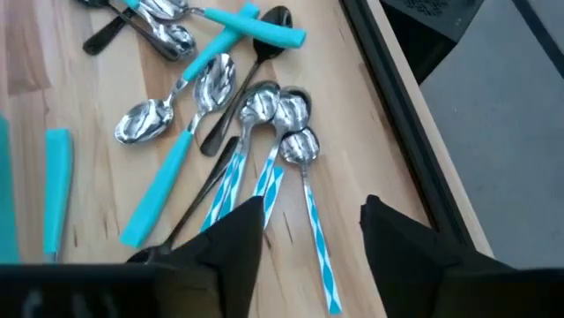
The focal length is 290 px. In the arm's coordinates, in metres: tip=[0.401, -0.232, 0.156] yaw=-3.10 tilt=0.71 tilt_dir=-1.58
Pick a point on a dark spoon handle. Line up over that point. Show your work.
Dark spoon handle: pixel (210, 146)
Where the gripper would land: (291, 239)
Error right in the picture ≈ -0.078 m
Error up in the picture ≈ 0.084 m
Picture right, in the arm's axes = (cos(yaw), sin(yaw)) = (cos(-3.10), sin(-3.10)) = (-0.999, -0.042)
Picture up, in the arm's axes = (-sin(yaw), cos(yaw)) = (0.042, -0.999)
Move = error right × picture right + error up × picture up = -0.078 × (-0.999, -0.042) + 0.084 × (0.042, -0.999) = (0.081, -0.081) m
Target = tip + move = (0.401, -0.232) + (0.081, -0.081) = (0.482, -0.313) m
Distance to move = √(0.081² + (-0.081)²) = 0.115 m
Lined up to begin with (within 0.02 m)? 0.115 ≥ 0.02, so no
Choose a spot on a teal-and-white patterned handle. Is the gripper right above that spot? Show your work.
Teal-and-white patterned handle: pixel (330, 285)
Where the gripper would land: (291, 239)
Error right in the picture ≈ 0.032 m
Error up in the picture ≈ -0.037 m
Picture right, in the arm's axes = (cos(yaw), sin(yaw)) = (cos(-3.10), sin(-3.10)) = (-0.999, -0.042)
Picture up, in the arm's axes = (-sin(yaw), cos(yaw)) = (0.042, -0.999)
Move = error right × picture right + error up × picture up = 0.032 × (-0.999, -0.042) + (-0.037) × (0.042, -0.999) = (-0.034, 0.036) m
Target = tip + move = (0.401, -0.232) + (-0.034, 0.036) = (0.367, -0.196) m
Distance to move = √((-0.034)² + 0.036²) = 0.050 m
Lined up (within 0.02 m)? 0.050 ≥ 0.02, so no
